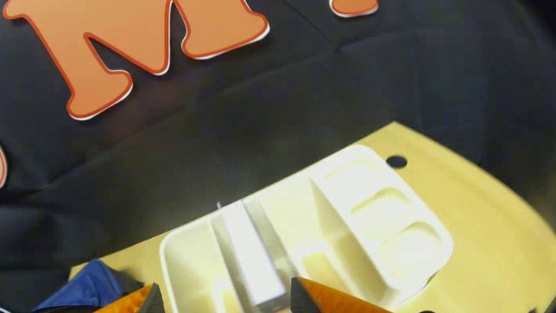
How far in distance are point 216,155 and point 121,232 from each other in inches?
11.92

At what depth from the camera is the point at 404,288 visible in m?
0.23

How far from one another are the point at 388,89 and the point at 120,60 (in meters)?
0.63

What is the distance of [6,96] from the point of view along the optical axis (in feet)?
0.69

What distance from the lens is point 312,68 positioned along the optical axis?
19.63 inches

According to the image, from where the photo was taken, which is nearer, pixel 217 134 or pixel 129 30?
pixel 129 30

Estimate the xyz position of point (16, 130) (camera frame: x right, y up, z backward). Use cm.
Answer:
(-41.5, 6.5, -24.7)

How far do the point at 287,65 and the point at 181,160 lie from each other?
0.29 m

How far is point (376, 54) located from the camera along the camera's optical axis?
557 millimetres

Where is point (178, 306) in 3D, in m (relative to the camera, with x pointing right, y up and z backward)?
(-0.120, -0.227, -0.264)

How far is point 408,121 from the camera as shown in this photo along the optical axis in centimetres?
74.7

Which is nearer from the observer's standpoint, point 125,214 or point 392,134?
point 125,214

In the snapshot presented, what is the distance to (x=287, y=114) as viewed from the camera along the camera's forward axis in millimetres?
531

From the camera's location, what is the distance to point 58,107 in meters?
0.28

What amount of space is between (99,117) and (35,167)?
0.17 meters

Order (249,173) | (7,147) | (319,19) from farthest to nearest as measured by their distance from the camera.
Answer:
(249,173)
(319,19)
(7,147)

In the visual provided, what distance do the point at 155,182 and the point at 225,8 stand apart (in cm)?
38.7

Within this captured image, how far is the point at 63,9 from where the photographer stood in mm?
207

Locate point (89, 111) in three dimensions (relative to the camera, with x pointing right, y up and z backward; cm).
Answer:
(-28.8, 9.0, -31.3)

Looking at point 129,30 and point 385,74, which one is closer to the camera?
point 129,30

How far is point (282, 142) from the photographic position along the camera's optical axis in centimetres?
56.3

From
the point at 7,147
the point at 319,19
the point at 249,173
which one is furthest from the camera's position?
the point at 249,173

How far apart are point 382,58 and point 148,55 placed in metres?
0.54
